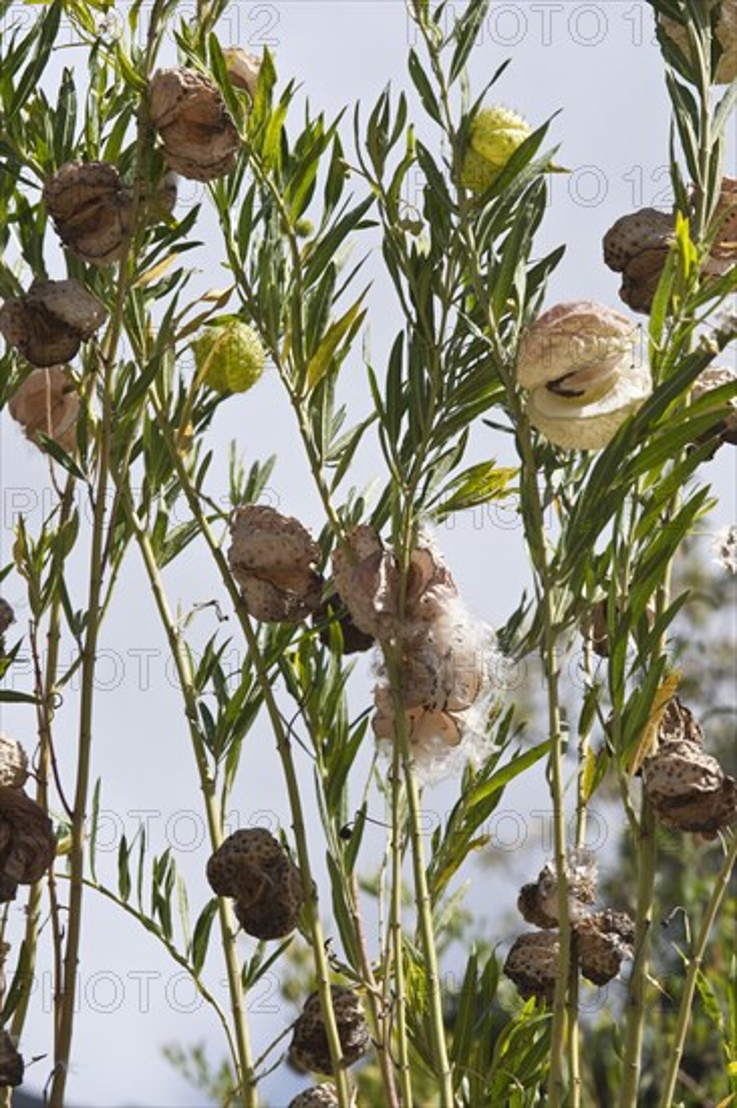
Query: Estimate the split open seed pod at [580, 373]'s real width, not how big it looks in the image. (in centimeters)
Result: 5.8
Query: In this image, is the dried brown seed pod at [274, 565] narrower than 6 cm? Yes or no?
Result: Yes
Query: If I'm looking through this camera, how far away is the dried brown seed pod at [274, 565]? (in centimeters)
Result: 142.1
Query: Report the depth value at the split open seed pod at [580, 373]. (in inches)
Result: 54.0
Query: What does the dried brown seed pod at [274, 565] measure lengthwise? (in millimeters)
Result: 57
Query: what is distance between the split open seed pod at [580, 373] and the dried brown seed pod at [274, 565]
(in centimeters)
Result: 16.7
